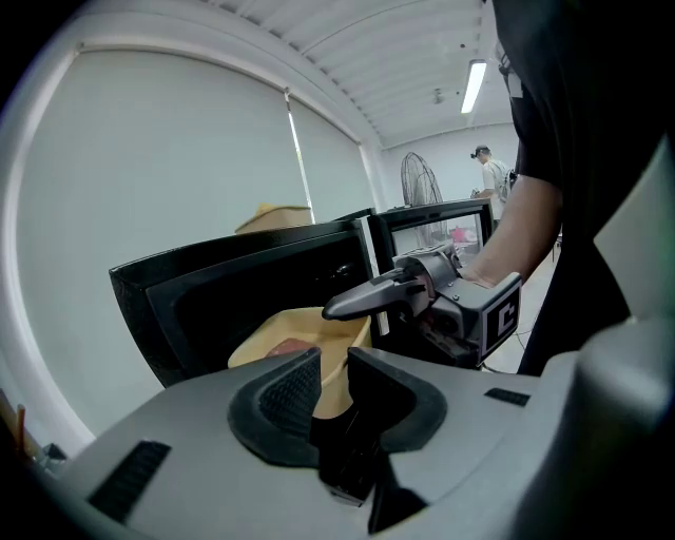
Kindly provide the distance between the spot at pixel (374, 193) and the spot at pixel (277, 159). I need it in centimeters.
about 194.4 cm
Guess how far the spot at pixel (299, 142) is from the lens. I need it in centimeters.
about 114.0 cm
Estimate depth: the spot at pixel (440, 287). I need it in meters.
about 0.139 m
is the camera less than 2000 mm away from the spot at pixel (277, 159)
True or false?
true
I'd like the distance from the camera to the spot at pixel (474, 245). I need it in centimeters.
about 36.5 cm
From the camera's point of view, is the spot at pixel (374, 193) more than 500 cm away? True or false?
false
